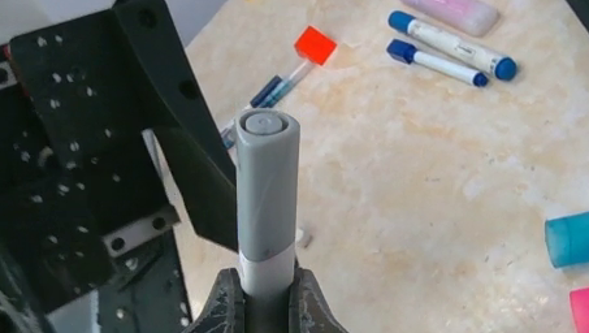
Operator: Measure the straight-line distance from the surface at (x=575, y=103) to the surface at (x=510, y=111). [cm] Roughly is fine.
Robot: 4 centimetres
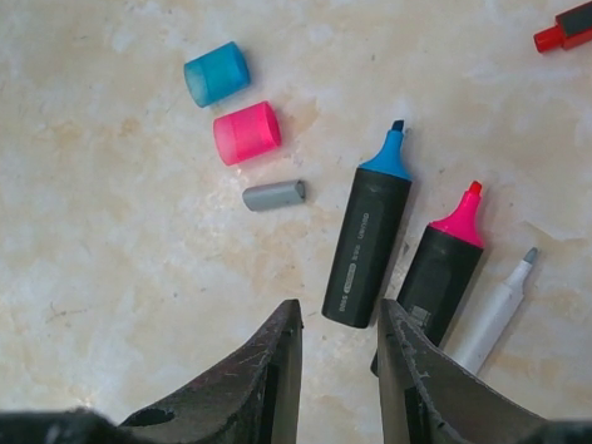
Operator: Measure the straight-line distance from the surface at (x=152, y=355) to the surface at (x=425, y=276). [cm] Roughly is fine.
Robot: 16 centimetres
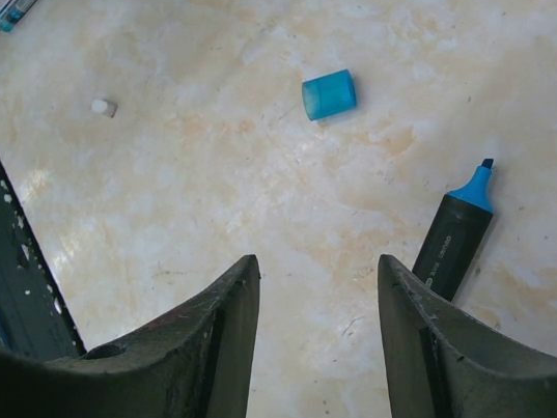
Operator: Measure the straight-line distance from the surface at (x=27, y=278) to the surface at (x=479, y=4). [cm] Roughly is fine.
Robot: 41 centimetres
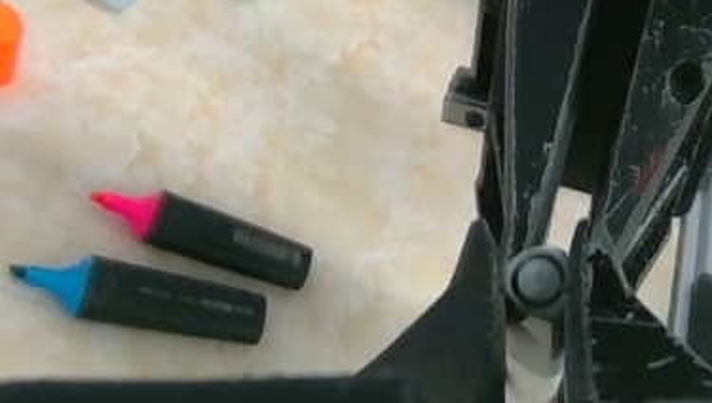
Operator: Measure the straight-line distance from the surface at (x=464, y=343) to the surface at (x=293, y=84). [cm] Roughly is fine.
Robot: 41 centimetres
